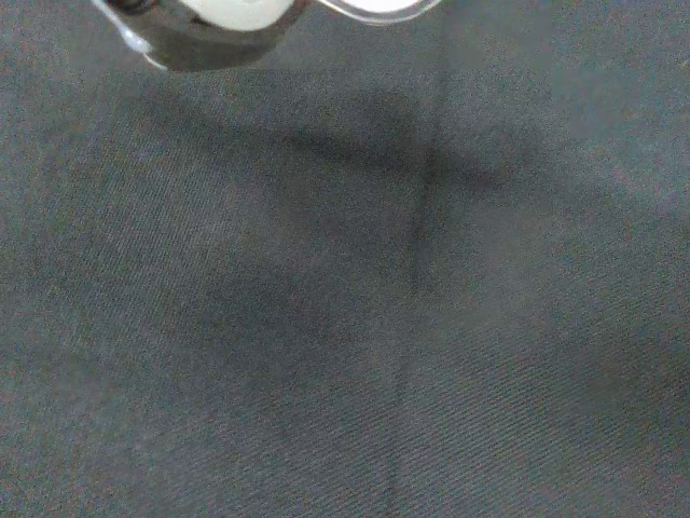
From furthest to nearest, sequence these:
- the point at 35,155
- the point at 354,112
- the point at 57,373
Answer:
the point at 354,112 → the point at 35,155 → the point at 57,373

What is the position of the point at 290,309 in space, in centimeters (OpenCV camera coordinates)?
(-1.2, 1.0, 13.8)

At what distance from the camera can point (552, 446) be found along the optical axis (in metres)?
0.133

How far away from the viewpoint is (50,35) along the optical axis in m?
0.164

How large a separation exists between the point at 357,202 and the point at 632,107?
0.090 metres

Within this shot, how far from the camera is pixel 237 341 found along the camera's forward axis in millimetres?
133

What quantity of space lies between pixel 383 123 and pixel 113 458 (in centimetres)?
10.0

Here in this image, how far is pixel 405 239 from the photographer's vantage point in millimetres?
152

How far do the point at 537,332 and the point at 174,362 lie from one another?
77 millimetres

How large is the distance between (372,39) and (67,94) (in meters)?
0.081

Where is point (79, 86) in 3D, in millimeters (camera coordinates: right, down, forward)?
(-64, -41, 158)

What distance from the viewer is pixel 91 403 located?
12.2 centimetres

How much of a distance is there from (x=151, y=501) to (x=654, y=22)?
0.654ft

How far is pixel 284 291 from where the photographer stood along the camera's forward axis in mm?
140

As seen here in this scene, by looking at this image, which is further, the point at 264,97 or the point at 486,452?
the point at 264,97

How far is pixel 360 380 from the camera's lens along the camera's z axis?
0.436 ft

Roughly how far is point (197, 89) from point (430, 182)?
0.204 ft

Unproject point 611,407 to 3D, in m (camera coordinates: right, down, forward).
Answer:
(0.055, 0.031, 0.140)

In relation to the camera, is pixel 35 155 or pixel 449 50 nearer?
pixel 35 155

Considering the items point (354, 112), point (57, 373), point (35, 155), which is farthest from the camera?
point (354, 112)

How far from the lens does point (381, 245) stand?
0.150 metres

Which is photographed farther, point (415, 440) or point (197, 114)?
point (197, 114)

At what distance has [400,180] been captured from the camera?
0.160 meters
